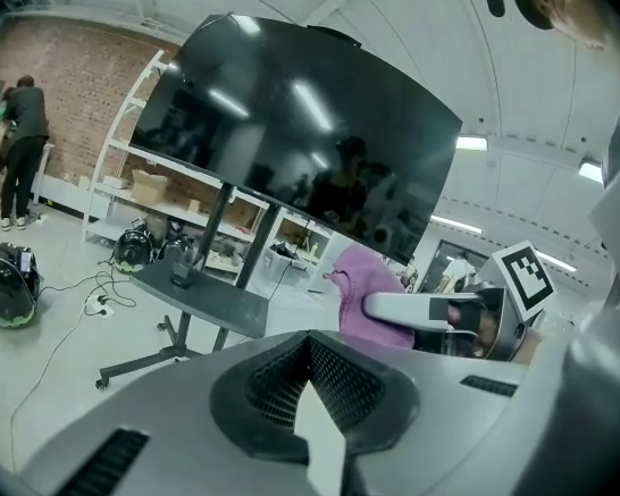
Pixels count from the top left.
For this image, is the camera closer to the point at 410,328 or not, when compared with the point at 354,166?
yes
Would you say the point at 409,297 is behind the point at 242,106, depth-wise, from the camera's view?
no
Let me know the depth of the point at 243,129. Measure in centimeters.
about 47.7 cm
Compare the depth of the point at 155,333 and the point at 236,146; which is closer to the camera?
the point at 236,146
